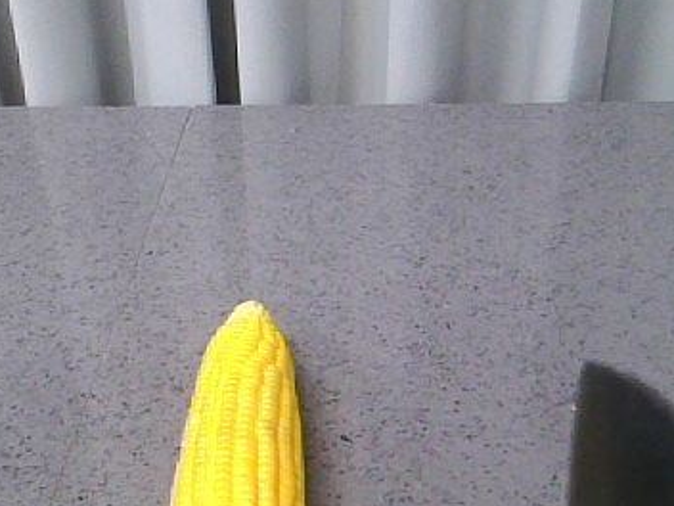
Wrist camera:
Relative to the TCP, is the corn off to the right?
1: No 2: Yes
1
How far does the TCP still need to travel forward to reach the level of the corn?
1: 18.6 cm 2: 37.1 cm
1
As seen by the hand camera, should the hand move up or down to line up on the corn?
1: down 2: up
1
